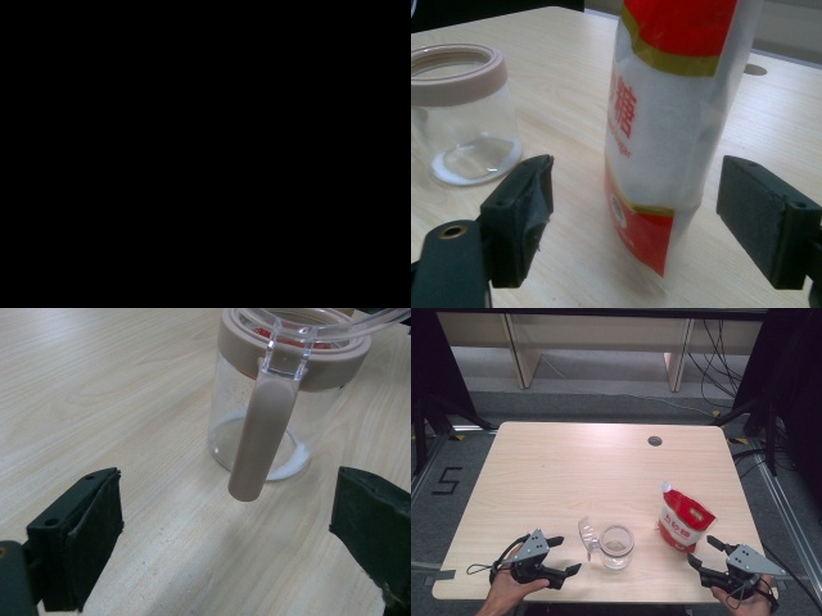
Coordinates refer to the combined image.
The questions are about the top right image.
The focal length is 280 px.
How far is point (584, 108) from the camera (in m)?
0.334
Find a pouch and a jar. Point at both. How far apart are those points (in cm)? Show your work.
Pouch: pixel (666, 128), depth ≈ 11.3 cm
Jar: pixel (456, 115), depth ≈ 19.2 cm
Difference across the image ≈ 13.0 cm
Depth difference = 19.2 - 11.3 = 7.9 cm
Straight-line distance = √(difference across the image² + depth difference²) = √(13.0² + 7.9²) = 15.2 cm
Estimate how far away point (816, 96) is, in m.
0.365
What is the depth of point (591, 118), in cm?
31.8
